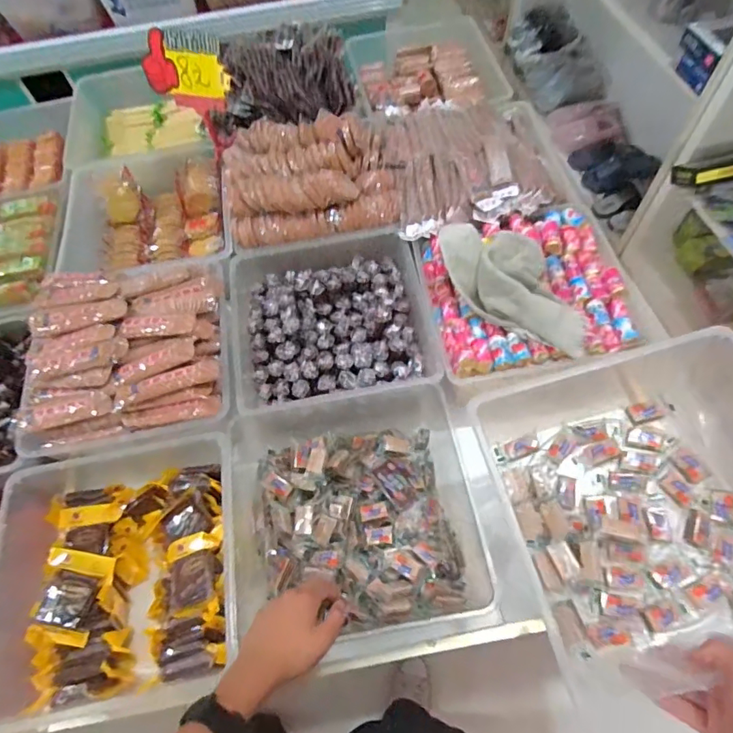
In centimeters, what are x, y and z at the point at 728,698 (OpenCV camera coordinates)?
(27.7, 25.4, 37.2)

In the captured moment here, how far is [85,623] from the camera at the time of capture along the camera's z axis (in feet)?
2.027

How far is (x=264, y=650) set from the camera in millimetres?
482

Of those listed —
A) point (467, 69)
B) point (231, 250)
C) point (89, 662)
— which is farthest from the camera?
point (467, 69)

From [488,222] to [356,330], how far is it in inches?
10.61

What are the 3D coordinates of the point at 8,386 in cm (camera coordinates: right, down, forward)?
(-59.9, 3.3, 81.6)

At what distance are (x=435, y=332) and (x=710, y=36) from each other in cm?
101.3

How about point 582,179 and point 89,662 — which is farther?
point 582,179

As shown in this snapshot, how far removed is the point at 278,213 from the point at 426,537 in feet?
1.764

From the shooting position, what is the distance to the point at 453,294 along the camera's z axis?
2.400 ft

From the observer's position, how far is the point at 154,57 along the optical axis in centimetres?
73.1

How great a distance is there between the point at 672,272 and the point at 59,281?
1.565 metres

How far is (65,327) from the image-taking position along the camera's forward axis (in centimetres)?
70.8

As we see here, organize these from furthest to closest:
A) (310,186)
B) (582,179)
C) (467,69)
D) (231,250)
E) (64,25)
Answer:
(582,179) > (64,25) > (467,69) > (231,250) > (310,186)

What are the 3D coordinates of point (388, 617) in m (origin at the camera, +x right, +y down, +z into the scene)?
(0.027, 0.311, 0.602)

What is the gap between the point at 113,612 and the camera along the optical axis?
65.6 centimetres

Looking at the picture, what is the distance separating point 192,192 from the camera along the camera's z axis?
88.4 centimetres

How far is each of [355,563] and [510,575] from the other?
21.3cm

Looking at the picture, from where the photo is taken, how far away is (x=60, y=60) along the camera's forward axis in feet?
3.924

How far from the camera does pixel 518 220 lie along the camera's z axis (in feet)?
2.516

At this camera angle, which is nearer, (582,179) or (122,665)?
(122,665)

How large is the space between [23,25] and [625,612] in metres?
1.812
